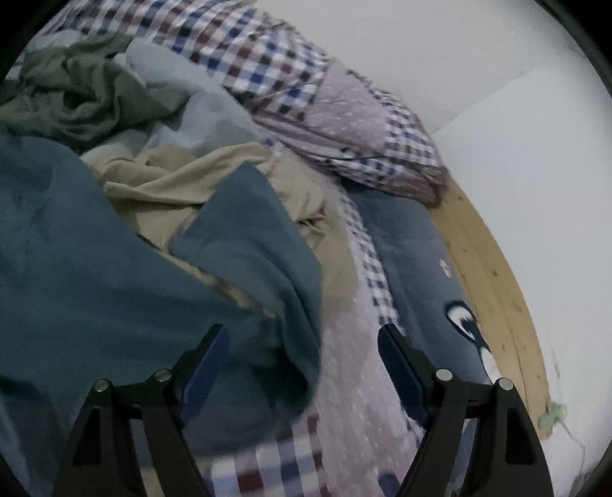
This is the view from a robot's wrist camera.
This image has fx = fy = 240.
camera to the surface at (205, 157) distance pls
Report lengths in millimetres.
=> Close to 197 mm.
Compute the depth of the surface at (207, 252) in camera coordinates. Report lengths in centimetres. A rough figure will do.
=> I'd estimate 17 cm.
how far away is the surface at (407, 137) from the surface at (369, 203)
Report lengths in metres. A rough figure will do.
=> I'd say 0.25 m.
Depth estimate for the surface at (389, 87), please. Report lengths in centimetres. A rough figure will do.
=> It's about 76 cm away.
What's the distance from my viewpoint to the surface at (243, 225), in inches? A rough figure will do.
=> I'd say 8 in.
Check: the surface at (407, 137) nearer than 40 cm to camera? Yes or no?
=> No
